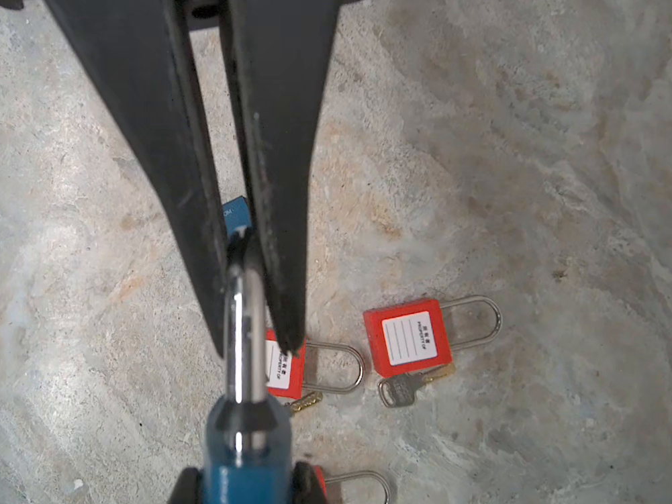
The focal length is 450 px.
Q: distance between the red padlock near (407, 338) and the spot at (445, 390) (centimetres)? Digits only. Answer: 5.2
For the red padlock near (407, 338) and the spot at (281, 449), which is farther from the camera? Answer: red padlock near (407, 338)
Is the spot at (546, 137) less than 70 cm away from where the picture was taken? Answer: yes
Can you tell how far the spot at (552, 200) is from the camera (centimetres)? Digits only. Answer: 35.2
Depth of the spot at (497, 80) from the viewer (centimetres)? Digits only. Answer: 34.7
